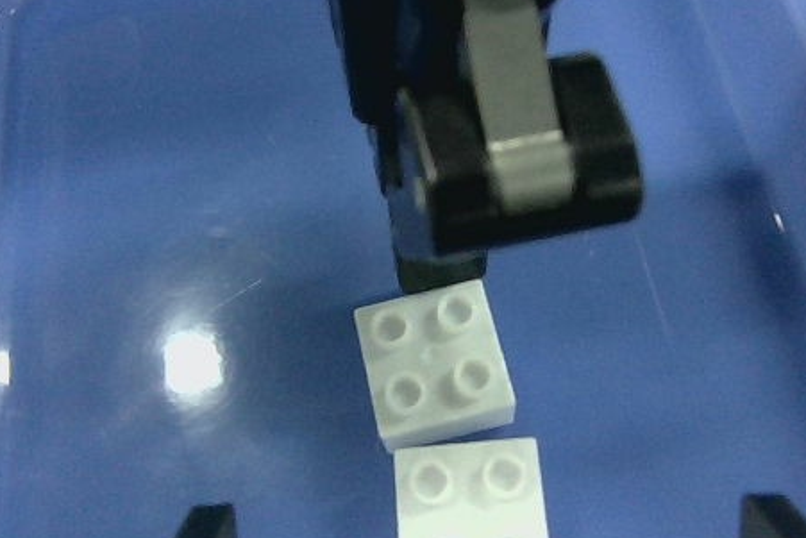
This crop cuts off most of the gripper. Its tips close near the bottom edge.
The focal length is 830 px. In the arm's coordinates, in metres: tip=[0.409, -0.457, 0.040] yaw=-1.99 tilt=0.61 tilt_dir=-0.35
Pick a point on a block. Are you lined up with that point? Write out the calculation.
Block: at (440, 385)
Spot straight below the gripper: (482, 532)
Error right in the image ≈ -0.008 m
Error up in the image ≈ 0.031 m
Image right, in the arm's axes = (cos(yaw), sin(yaw)) = (cos(-1.99), sin(-1.99)) = (-0.407, -0.913)
Image up, in the arm's axes = (-sin(yaw), cos(yaw)) = (0.913, -0.407)
Move = error right · image right + error up · image up = -0.008 · (-0.407, -0.913) + 0.031 · (0.913, -0.407) = (0.032, -0.005) m
Target = tip + move = (0.409, -0.457) + (0.032, -0.005) = (0.441, -0.462) m
Length of the move = √(0.032² + (-0.005)²) = 0.032 m
Lined up (within 0.02 m)? 0.032 ≥ 0.02, so no
